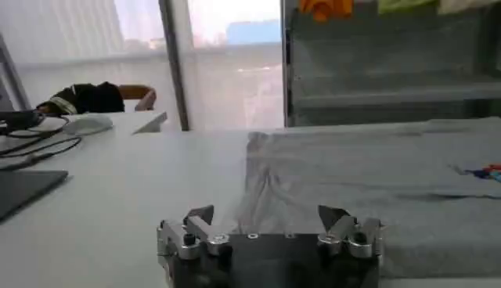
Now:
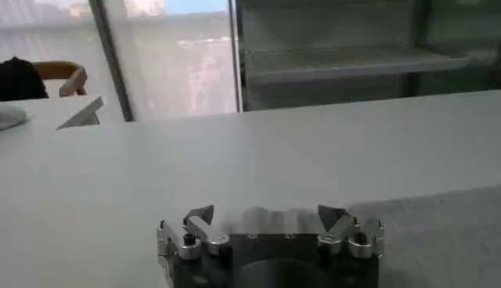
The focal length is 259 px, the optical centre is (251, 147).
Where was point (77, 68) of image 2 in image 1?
[149, 90]
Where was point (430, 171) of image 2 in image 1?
[453, 185]
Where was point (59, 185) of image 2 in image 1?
[130, 173]
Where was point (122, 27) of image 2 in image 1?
[189, 56]
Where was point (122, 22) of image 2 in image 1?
[189, 52]
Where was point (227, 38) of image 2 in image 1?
[280, 66]
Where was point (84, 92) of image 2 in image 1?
[152, 109]
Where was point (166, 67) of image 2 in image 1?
[222, 91]
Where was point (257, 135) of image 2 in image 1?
[291, 146]
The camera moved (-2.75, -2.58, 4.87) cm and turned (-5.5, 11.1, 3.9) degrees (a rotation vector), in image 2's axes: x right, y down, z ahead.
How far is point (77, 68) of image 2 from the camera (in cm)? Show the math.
Match in image 1: (149, 90)
Lens distortion: small
Without the rotation = (149, 90) rotated by (5.5, -11.1, -3.9) degrees = (76, 65)
Shift in y = 65 - 68 = -3 px, too small to triangulate
Depth ~ 130.8 cm
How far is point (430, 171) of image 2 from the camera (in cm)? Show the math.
Match in image 1: (453, 185)
Lens distortion: small
Without the rotation = (453, 185) rotated by (5.5, -11.1, -3.9) degrees = (382, 146)
Shift in x = 382 - 430 = -48 px
Pixels from centre = 382 - 251 = 131 px
Depth = (focal length * move right - pixels from centre * move ahead) / shift = (259 * (-2.75) - 131 * 4.87) / (-48) = (-712.25 - 637.97) / (-48) = -1350.22 / (-48) = 28.1 cm
